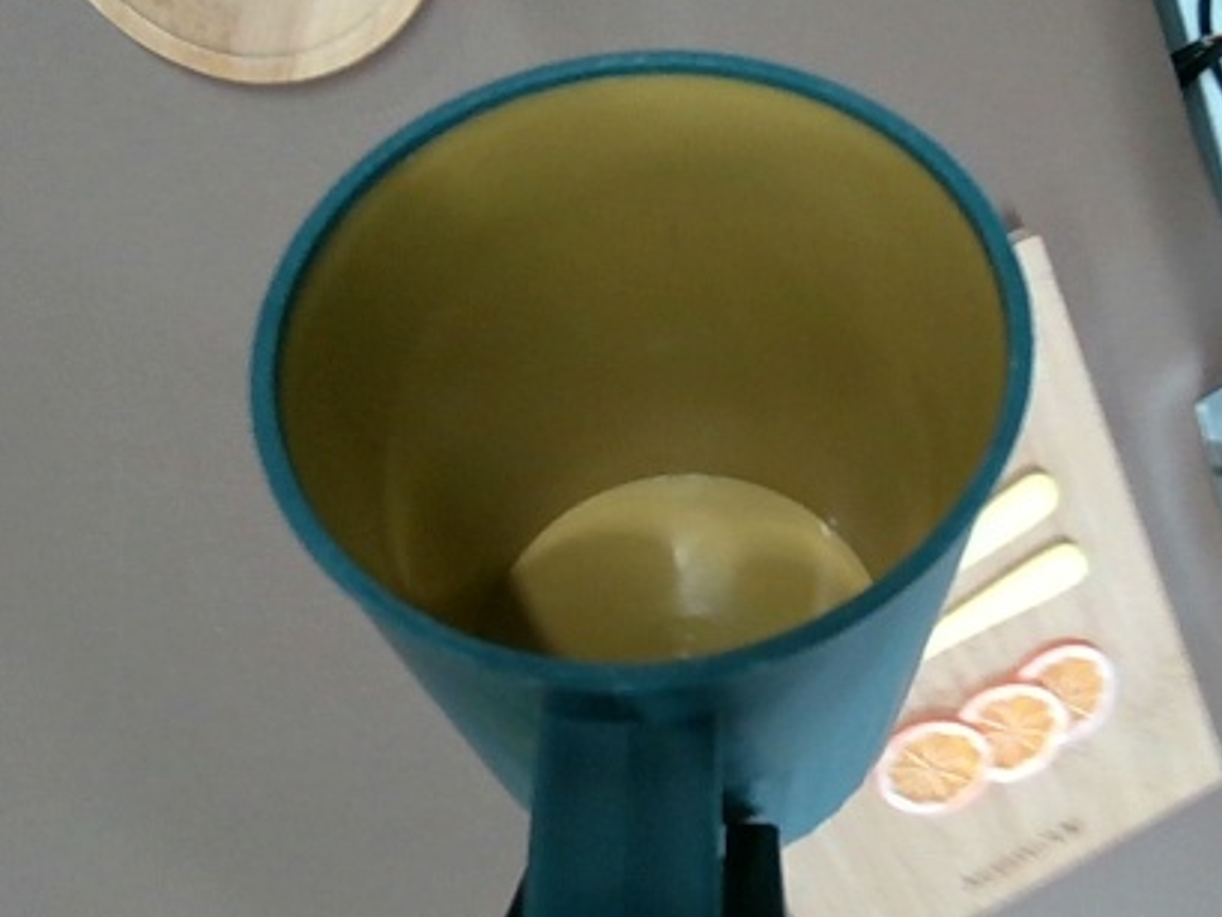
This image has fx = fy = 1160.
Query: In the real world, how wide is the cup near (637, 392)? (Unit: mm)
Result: 70 mm
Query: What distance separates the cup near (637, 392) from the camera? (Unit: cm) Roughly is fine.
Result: 19 cm
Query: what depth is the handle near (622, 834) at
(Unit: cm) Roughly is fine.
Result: 11 cm
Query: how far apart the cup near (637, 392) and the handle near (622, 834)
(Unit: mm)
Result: 90 mm
